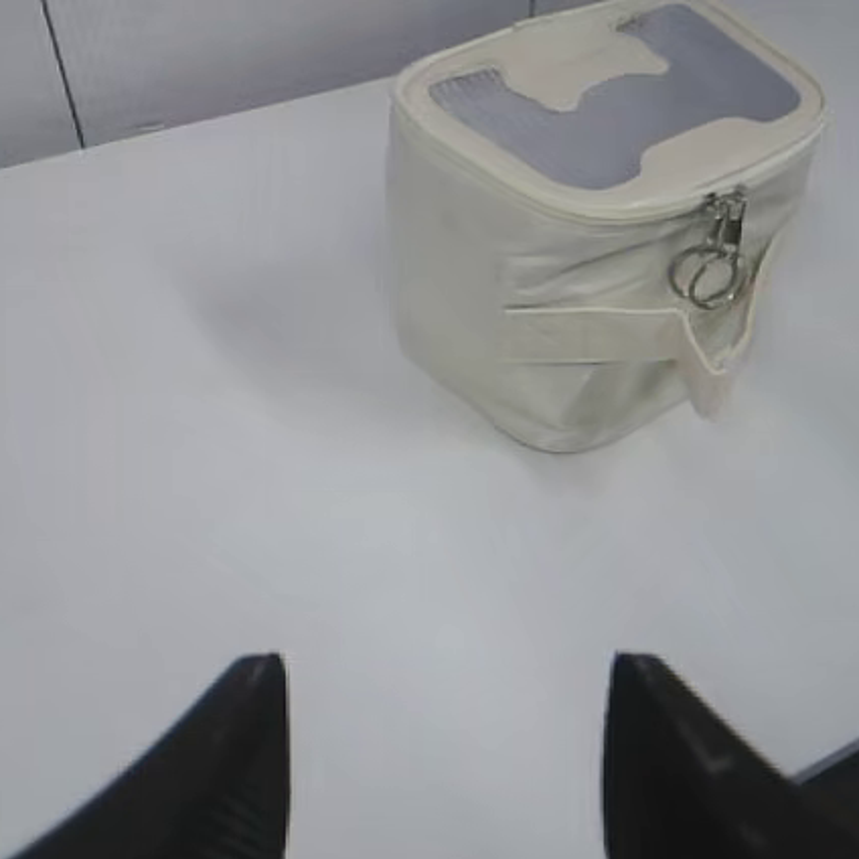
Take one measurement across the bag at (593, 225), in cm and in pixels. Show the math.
True size ≈ 17.9 cm
Endpoints: (392, 225), (783, 225)
Size in pixels = 783 - 392 = 391 px
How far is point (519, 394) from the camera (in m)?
0.47
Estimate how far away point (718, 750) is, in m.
0.09
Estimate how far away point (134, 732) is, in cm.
38.4
